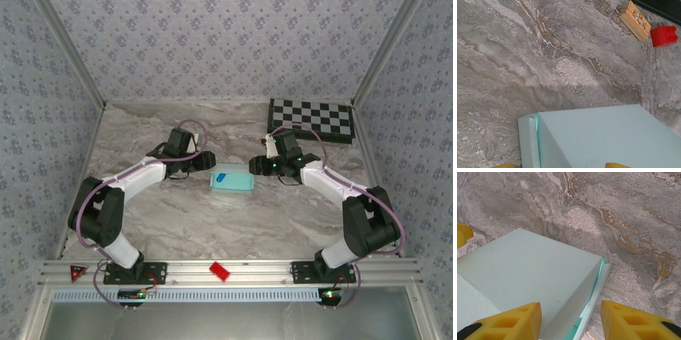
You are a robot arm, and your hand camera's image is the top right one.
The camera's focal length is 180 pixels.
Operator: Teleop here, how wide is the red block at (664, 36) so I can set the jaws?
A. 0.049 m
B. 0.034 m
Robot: B
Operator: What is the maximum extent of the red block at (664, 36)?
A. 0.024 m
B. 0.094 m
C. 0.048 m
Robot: C
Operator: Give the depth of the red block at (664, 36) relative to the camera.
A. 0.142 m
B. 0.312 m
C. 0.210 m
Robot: B
